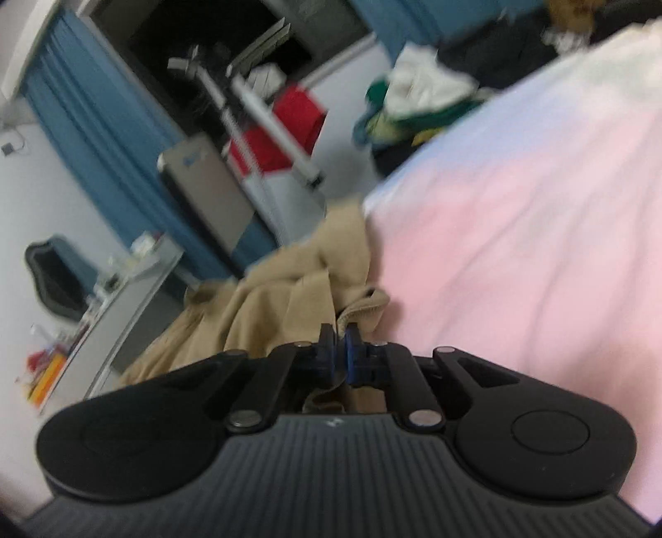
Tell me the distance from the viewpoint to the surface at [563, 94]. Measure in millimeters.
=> 222
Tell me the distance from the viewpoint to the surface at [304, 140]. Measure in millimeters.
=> 1021
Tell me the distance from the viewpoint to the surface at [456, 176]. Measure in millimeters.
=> 250
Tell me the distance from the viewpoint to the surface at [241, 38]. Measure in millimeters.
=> 1296
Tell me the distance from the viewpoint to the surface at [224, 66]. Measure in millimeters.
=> 725
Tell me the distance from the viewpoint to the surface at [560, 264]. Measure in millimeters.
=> 140
